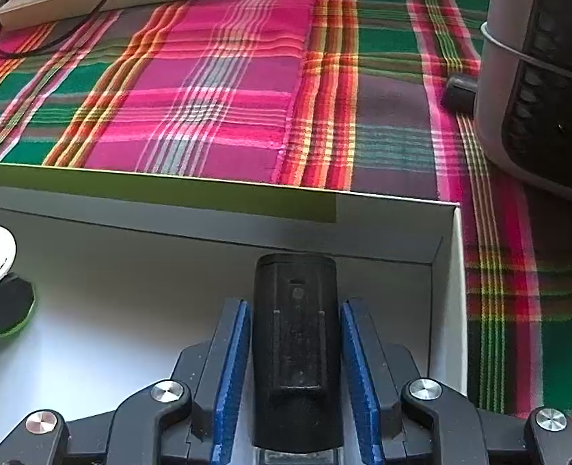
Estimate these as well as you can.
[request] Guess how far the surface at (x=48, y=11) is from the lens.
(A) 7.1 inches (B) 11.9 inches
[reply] (B) 11.9 inches
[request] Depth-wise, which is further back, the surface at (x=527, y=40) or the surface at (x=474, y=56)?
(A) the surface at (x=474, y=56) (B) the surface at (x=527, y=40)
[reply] (A) the surface at (x=474, y=56)
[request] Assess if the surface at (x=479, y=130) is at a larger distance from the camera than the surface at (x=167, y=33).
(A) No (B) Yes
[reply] (A) No
